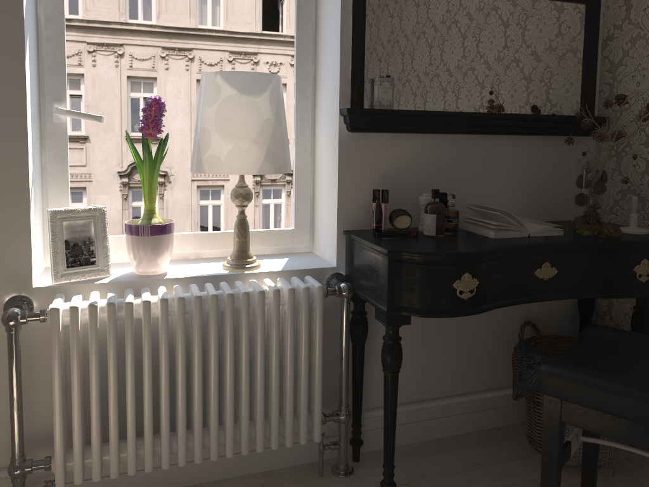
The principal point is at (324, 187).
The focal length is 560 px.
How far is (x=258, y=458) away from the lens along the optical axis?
191 centimetres

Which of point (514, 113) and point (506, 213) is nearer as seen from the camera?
point (506, 213)

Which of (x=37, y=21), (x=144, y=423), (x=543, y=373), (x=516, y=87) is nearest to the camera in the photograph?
(x=543, y=373)

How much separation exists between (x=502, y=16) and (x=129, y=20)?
4.38 feet

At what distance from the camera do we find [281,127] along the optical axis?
1.82m

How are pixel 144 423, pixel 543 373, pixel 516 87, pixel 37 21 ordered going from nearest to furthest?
pixel 543 373
pixel 144 423
pixel 37 21
pixel 516 87

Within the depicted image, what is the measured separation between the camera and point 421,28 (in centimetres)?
197

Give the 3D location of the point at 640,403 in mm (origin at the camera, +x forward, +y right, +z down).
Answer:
(1253, 708, 485)

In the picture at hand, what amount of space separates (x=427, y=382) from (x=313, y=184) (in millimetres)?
871

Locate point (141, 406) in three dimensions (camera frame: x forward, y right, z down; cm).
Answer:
(177, -58, 69)

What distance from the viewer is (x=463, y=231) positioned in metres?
1.96

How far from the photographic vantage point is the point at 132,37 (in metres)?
1.90

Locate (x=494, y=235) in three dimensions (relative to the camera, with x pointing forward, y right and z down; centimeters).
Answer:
(183, 56, 16)

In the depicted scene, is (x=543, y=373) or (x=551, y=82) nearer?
(x=543, y=373)

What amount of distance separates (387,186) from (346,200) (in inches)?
6.4

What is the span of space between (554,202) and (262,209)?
3.83 ft

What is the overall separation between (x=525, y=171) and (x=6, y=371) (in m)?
1.90

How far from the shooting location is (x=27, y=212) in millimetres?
1614

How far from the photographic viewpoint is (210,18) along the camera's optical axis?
1980 millimetres

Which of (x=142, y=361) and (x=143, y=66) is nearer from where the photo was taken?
(x=142, y=361)

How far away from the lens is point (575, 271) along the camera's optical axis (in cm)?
182

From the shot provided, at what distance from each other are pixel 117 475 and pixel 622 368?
1.41 meters

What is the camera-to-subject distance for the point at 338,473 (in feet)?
6.25
